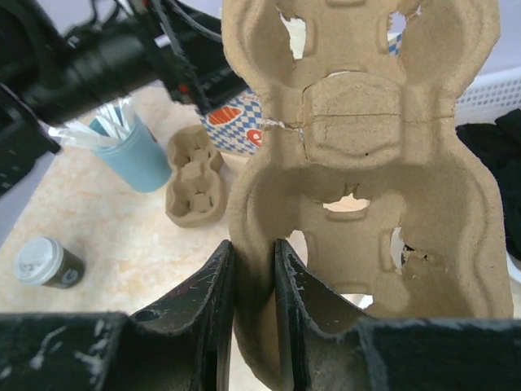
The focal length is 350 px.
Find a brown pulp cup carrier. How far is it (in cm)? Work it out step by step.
Pixel: (365, 142)
Edge pixels: (230, 195), (495, 182)
Size in the image = sqrt((495 - 230)**2 + (195 - 182)**2) = 265 px
True size ~ 9.7 cm
Depth = focal length * true size / size in the image = 350 * 9.7 / 265 = 12.8 cm
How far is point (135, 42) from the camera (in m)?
0.277
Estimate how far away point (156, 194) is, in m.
0.750
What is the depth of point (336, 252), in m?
0.171
